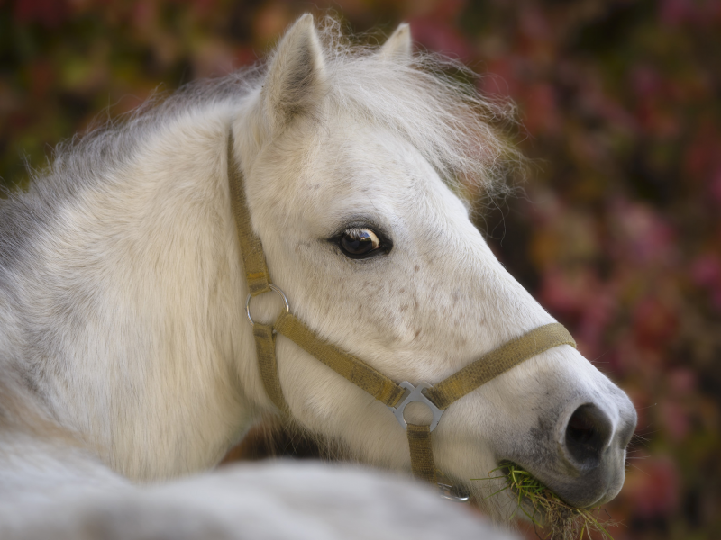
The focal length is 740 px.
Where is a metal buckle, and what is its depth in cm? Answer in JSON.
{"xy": [415, 398], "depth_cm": 68.2}
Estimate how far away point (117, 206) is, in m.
0.721
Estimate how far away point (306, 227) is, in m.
0.703
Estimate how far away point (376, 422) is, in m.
0.717
